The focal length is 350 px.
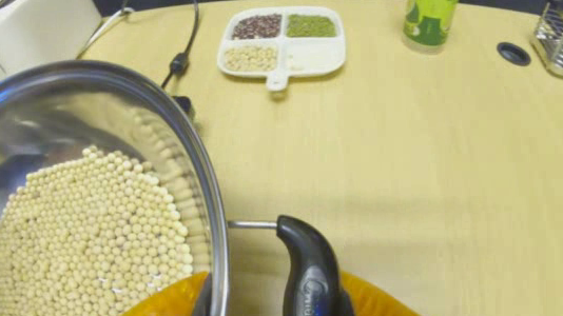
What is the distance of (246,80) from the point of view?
404mm

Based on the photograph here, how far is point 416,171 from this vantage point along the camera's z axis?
0.310 metres

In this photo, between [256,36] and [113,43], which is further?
[113,43]

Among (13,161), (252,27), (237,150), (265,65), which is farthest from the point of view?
(252,27)

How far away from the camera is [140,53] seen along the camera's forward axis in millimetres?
456

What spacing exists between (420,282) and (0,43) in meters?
0.570

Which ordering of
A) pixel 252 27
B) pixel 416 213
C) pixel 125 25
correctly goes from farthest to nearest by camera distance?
pixel 125 25
pixel 252 27
pixel 416 213

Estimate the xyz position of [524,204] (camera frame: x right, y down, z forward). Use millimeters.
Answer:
(242, 55, 270)

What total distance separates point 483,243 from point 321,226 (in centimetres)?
15.2

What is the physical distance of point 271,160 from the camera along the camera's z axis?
334 mm

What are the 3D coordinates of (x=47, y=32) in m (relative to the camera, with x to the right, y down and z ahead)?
(-0.343, -0.209, 0.379)

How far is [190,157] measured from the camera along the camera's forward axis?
146mm

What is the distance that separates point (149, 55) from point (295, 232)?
1.403ft

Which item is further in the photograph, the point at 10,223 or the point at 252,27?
the point at 252,27

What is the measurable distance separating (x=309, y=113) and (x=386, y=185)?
12.4 centimetres

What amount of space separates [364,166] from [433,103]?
0.429ft

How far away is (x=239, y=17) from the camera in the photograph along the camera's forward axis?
0.461 meters

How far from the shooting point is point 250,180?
12.70 inches

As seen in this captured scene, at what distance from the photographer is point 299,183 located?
0.316 metres

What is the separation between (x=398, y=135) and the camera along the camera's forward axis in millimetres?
337

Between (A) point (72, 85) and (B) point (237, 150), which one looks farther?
(B) point (237, 150)

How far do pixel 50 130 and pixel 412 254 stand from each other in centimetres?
31.1

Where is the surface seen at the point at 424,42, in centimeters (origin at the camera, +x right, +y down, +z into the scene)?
(19.2, -17.1, 39.6)
